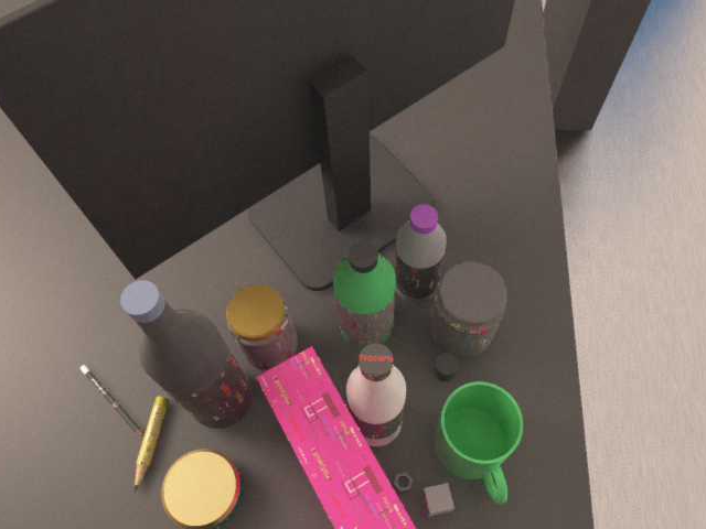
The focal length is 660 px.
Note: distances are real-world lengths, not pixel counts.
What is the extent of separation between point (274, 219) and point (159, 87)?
36.8 centimetres

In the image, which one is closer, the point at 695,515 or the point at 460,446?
the point at 460,446

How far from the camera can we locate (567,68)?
1643 mm

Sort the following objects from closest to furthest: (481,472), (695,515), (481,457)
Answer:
(481,472) < (481,457) < (695,515)

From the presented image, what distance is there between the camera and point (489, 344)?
80.6 cm

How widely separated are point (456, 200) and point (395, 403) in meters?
0.371

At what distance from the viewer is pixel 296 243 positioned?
2.889 feet

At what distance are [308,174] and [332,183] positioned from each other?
153mm

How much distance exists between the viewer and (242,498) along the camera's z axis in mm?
739

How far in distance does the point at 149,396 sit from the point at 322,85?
16.84 inches

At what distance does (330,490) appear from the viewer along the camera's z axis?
0.600 meters

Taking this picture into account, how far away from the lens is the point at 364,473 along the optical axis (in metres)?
0.606

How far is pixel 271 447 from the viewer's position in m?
0.772

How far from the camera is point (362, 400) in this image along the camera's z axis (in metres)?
0.630

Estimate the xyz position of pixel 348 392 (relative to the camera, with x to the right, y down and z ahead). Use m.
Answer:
(-0.005, 0.127, 0.652)

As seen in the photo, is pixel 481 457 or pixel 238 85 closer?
pixel 238 85

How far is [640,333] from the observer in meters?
1.582

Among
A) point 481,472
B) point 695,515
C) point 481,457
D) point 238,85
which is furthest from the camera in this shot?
point 695,515

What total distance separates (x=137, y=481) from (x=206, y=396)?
168 millimetres

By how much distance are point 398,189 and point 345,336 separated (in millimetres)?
230

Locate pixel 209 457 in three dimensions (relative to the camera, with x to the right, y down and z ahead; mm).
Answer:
(-159, 214, 735)

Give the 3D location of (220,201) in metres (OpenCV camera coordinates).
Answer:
(-0.142, -0.068, 0.711)

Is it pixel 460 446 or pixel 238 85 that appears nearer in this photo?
pixel 238 85
